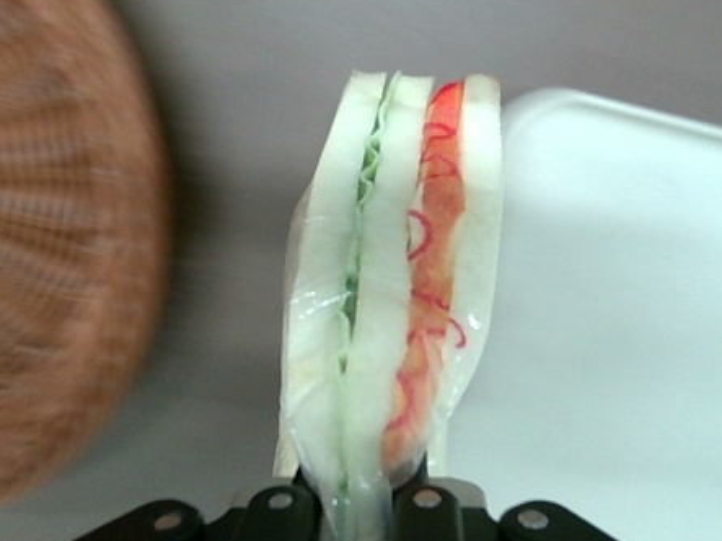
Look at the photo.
Input: Please compute the straight-line distance between the tray at <709, 336> and the sandwich at <390, 313>. Report lengths in centimeters. Roughly is fine.
Output: Approx. 22 centimetres.
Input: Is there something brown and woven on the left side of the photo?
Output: Yes, there is a brown woven item on the left side.
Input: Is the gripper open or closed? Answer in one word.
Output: Closed
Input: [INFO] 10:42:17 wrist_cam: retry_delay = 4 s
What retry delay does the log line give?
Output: The log line gives a retry delay of 4 s.
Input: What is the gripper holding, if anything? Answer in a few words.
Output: A wrapped sandwich
